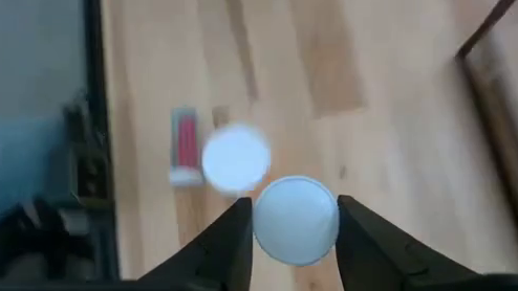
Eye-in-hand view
1. Check whether the width of the white cap @ [297, 221] is under 4 cm. Return a boolean.
True
